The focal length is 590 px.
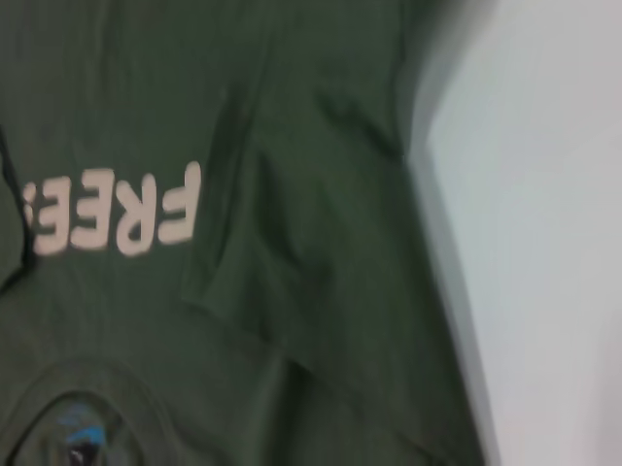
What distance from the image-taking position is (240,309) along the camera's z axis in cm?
28.9

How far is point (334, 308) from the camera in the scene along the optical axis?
0.909 feet

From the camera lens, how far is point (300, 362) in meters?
0.283

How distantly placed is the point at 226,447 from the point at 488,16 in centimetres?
24.8

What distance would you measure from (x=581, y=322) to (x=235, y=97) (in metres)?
0.219

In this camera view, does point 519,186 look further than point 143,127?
No

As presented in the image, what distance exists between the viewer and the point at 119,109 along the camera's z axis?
399 millimetres

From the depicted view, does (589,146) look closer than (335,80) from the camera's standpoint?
Yes

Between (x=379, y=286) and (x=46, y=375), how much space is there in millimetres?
246

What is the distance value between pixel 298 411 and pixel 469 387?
3.33 inches

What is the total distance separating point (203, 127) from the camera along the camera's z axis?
35.6 centimetres

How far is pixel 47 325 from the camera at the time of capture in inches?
15.61

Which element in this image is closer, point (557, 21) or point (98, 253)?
point (557, 21)

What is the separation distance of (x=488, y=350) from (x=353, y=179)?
0.098 meters

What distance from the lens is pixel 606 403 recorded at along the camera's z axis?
0.225 metres

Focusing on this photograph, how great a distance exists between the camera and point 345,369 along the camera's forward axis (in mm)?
273

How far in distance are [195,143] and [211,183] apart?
3.2 cm

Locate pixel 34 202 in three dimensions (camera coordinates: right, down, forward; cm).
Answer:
(-20.3, -2.3, 42.8)

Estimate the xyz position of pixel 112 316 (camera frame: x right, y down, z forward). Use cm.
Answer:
(-12.7, 5.1, 36.7)

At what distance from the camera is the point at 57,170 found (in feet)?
1.380

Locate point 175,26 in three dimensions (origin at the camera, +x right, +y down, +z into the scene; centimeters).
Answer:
(-9.2, -13.5, 38.4)

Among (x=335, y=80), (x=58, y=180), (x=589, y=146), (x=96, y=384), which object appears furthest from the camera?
(x=58, y=180)

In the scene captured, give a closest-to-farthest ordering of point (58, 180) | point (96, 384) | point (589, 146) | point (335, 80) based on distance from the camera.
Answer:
point (589, 146), point (335, 80), point (96, 384), point (58, 180)
